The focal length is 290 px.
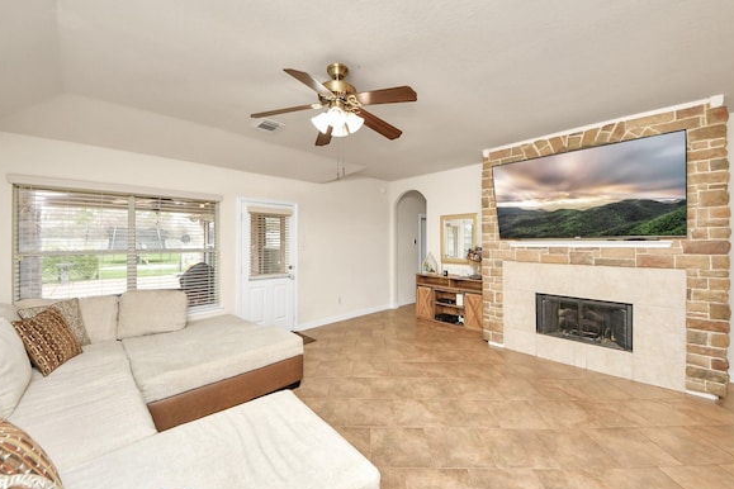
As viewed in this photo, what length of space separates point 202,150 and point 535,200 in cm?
399

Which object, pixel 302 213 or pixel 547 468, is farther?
pixel 302 213

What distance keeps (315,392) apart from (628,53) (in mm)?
3535

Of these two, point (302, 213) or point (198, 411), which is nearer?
point (198, 411)

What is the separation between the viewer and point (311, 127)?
302 cm

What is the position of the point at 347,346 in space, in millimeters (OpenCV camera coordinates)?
(-253, 1340, 3803)

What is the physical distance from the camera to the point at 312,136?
328cm

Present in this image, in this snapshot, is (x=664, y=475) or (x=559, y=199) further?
(x=559, y=199)

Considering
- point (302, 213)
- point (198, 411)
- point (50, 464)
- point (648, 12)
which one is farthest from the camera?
point (302, 213)

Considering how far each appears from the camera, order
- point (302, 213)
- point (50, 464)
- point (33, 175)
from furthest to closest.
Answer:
point (302, 213), point (33, 175), point (50, 464)

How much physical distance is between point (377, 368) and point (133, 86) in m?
3.34

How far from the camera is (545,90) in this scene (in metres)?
2.36

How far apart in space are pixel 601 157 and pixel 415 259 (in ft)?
13.0

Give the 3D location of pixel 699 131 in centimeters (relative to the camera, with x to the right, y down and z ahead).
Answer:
(299, -102, 257)

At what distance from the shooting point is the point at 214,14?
152cm

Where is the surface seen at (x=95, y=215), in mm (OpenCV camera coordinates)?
(-2873, -305, 3026)

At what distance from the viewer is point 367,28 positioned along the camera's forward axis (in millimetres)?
1628

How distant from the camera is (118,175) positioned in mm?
3068

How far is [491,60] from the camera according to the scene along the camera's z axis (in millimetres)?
1935

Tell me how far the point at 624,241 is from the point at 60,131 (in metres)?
5.62

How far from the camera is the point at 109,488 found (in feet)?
3.52

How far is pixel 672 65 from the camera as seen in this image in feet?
6.68

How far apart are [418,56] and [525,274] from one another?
9.46ft
